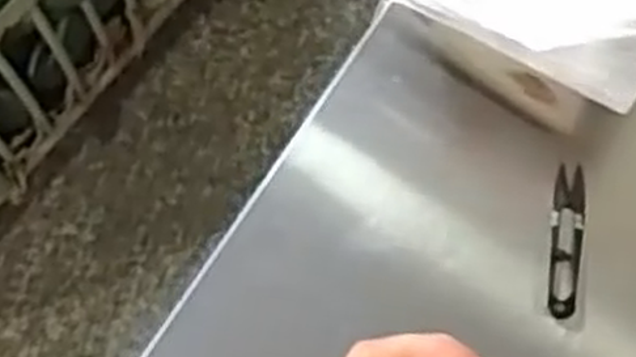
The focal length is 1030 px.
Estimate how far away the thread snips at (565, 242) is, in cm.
66.4
